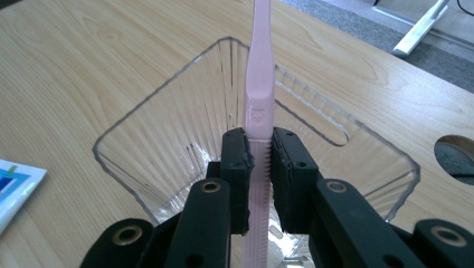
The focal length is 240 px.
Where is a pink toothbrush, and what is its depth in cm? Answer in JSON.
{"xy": [261, 66], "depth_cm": 9.1}
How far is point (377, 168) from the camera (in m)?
0.106
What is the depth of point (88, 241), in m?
0.187
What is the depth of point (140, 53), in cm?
29.0
